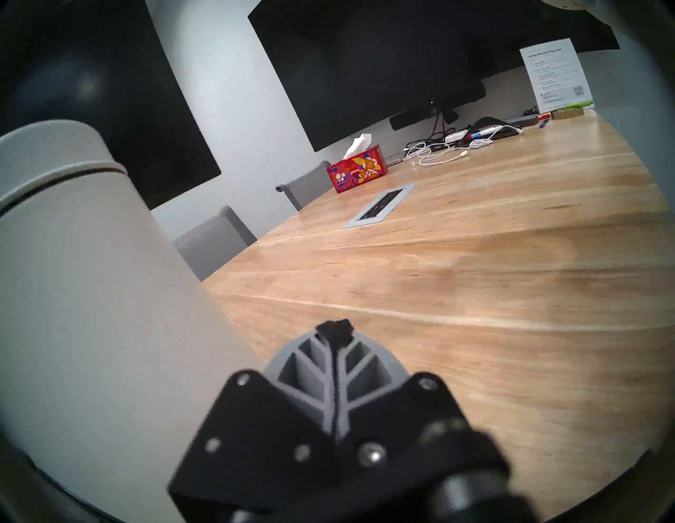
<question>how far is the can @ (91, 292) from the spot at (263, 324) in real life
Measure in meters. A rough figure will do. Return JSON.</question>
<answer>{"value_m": 0.33}</answer>
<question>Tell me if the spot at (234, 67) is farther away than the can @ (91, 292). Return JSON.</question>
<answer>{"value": true}</answer>
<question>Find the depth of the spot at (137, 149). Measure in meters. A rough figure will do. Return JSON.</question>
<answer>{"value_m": 0.29}</answer>
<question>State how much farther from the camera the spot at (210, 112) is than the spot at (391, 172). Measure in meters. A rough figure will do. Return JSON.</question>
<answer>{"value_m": 1.17}</answer>
